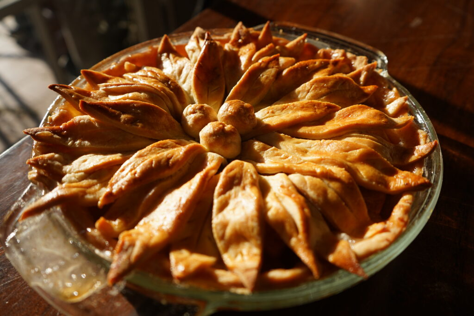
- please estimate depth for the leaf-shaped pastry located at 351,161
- 13.9in.
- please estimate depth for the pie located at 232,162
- 13.8in.
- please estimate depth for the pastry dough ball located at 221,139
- 14.0in.
